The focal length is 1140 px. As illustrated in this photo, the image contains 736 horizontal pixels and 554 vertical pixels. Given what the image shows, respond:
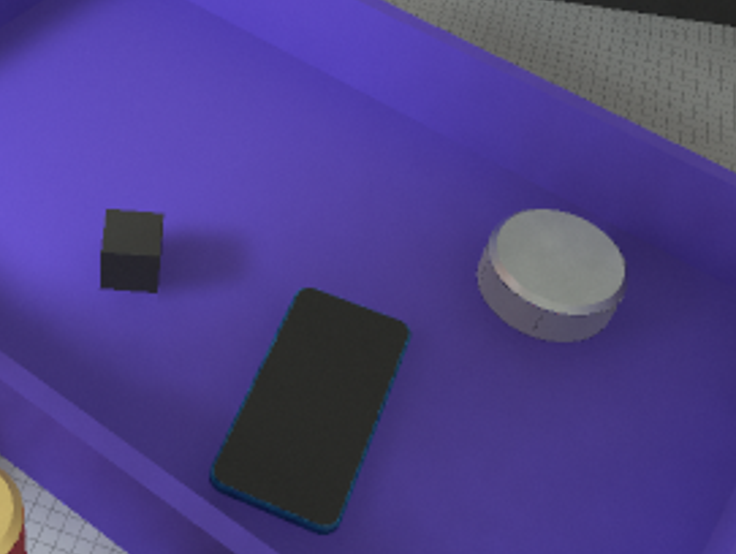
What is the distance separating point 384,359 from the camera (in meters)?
0.675

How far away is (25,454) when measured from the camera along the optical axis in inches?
22.67

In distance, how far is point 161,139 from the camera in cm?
77.0

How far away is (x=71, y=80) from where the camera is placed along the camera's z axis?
31.19 inches

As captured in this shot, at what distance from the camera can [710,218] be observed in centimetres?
75.6

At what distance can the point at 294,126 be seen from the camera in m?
0.803
